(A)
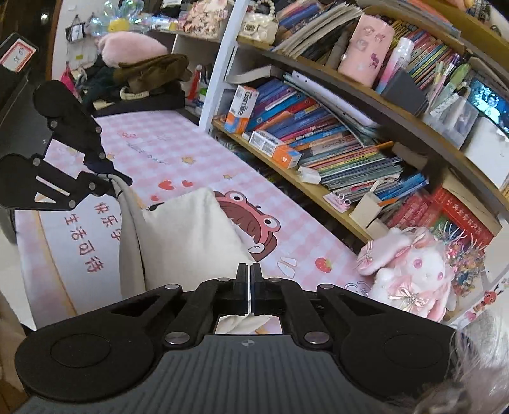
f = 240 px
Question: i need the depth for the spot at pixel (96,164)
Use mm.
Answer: 194

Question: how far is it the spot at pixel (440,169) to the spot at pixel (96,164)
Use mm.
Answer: 668

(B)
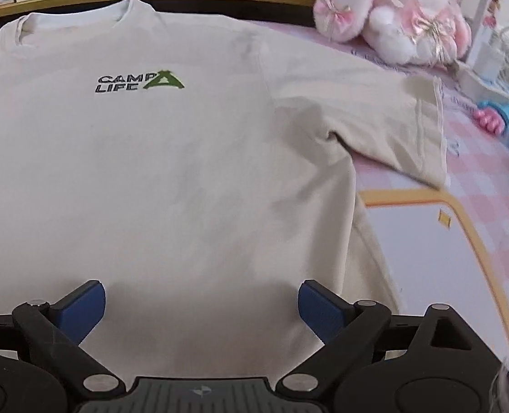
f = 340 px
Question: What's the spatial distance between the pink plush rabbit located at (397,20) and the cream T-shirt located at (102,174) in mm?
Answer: 372

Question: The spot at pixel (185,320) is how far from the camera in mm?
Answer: 145

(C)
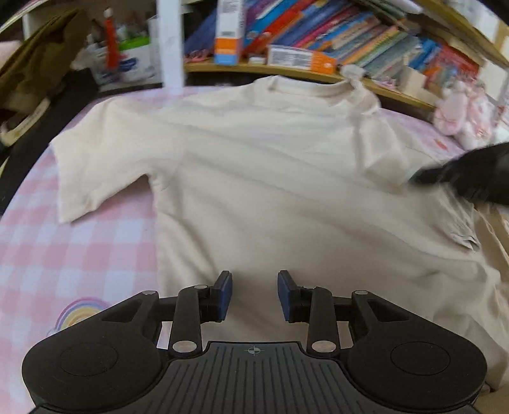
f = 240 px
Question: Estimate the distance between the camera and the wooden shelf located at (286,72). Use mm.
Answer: 401

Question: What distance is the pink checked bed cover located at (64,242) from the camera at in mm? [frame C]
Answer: 172

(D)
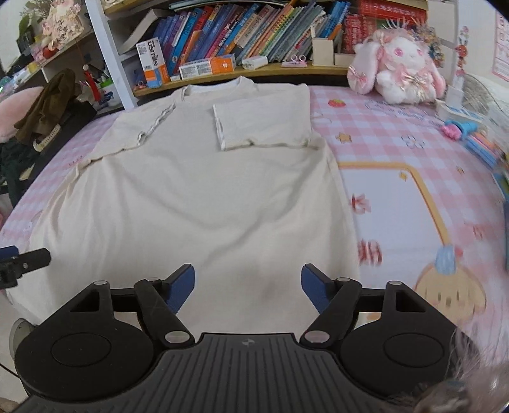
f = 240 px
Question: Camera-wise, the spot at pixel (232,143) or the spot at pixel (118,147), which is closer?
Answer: spot at pixel (232,143)

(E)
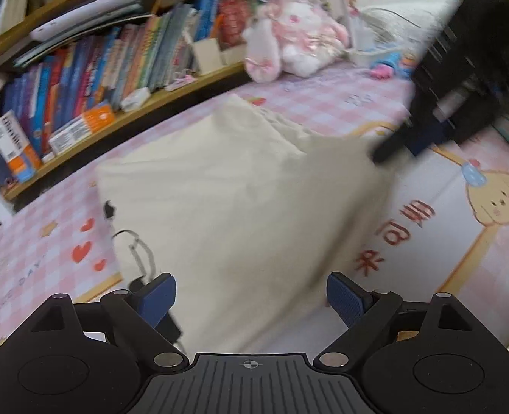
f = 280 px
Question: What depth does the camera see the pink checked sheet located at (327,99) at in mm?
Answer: 414

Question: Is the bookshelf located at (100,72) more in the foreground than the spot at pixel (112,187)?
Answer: no

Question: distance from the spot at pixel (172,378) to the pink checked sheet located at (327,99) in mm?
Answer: 438

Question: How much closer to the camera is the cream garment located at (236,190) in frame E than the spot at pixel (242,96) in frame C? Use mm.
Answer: 62

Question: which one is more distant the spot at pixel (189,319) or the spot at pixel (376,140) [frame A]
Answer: spot at pixel (376,140)

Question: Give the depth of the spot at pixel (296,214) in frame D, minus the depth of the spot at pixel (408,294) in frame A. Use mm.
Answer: -111

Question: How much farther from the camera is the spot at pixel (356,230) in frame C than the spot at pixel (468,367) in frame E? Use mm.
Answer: 146

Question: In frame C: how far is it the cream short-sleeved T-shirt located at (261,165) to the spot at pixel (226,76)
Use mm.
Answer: 304

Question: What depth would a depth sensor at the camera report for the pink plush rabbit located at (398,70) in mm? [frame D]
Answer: 346

